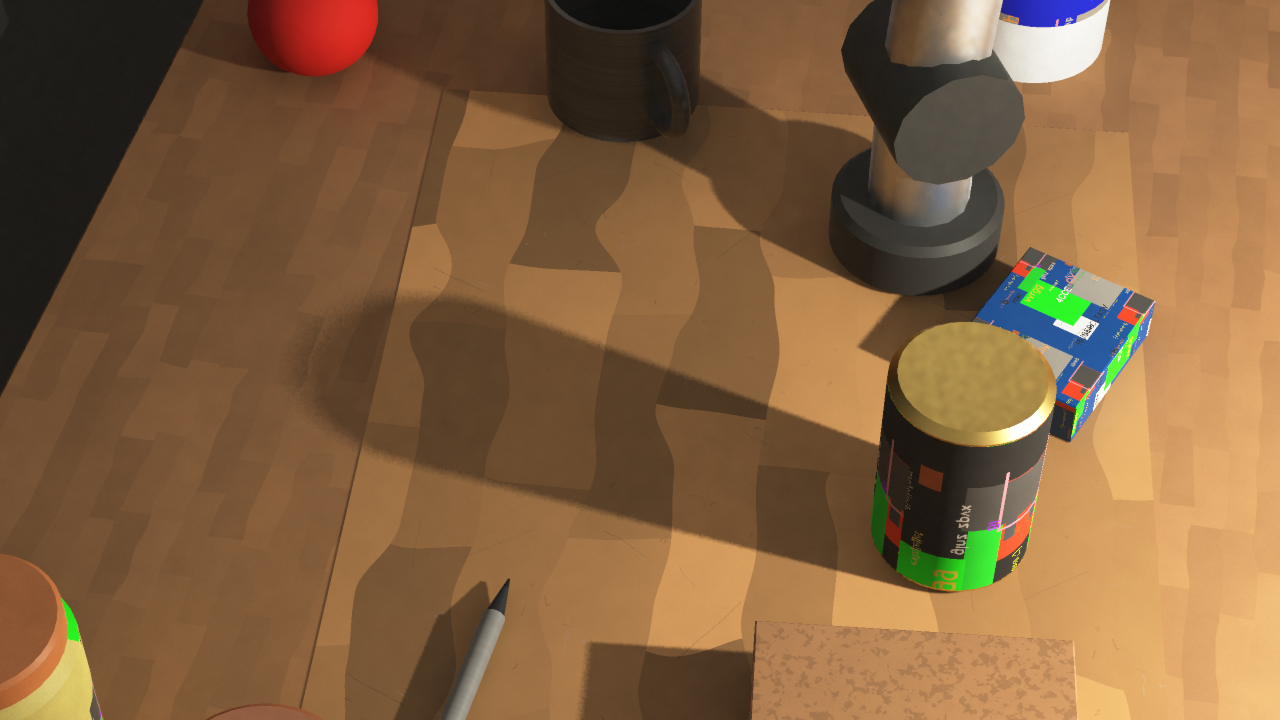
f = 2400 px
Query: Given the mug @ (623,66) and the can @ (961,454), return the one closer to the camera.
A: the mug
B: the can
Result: B
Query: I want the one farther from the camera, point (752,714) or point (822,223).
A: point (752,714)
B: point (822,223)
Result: B
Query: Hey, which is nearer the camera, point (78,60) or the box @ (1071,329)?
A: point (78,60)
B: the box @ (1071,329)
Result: B
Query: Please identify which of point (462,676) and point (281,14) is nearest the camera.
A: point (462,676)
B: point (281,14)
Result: A
